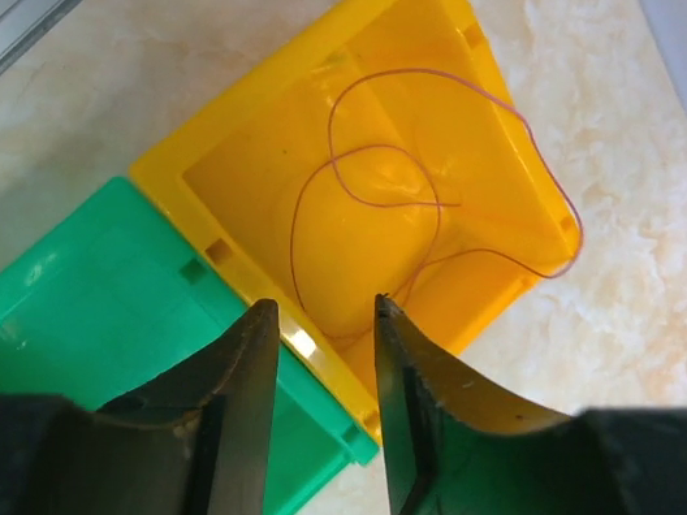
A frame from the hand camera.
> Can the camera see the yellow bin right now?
yes
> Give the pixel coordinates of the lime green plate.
I can't find the lime green plate in this picture.
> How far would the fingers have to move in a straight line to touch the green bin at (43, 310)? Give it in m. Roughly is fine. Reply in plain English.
Right now, the green bin at (43, 310) is 0.13 meters from the gripper tips.
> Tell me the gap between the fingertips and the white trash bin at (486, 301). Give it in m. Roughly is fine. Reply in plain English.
I don't see a white trash bin.
